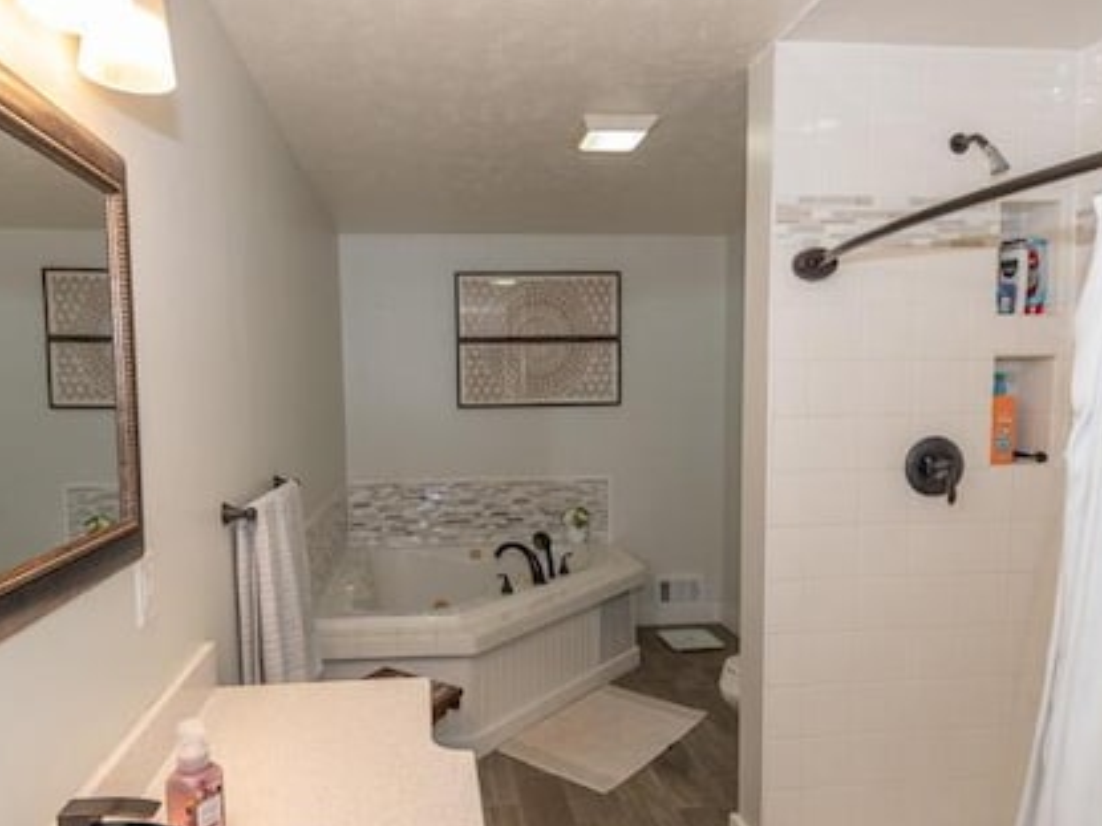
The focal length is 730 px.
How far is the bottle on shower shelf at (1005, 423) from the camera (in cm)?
201.4
